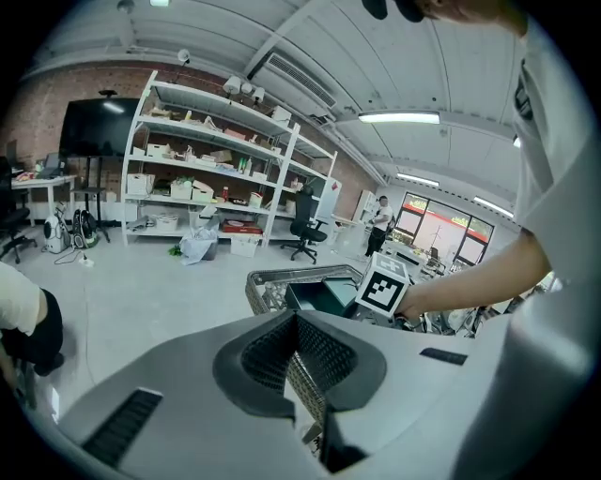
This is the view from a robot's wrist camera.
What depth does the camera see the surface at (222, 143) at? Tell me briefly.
The depth of the surface at (222, 143) is 5 ft.
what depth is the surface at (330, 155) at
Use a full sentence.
The estimated depth of the surface at (330, 155) from the camera is 8 ft.
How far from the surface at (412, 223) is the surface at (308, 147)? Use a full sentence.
As the crow flies, the surface at (308, 147) to the surface at (412, 223) is 15 ft.
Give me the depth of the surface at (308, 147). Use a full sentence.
By my estimate, the surface at (308, 147) is 7 ft from the camera.
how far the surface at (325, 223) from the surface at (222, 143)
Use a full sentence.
The vector from the surface at (325, 223) to the surface at (222, 143) has a length of 7 ft.
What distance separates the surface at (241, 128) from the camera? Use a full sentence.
Seen from the camera, the surface at (241, 128) lies at a depth of 6 ft.
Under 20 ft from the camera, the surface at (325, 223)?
Yes.
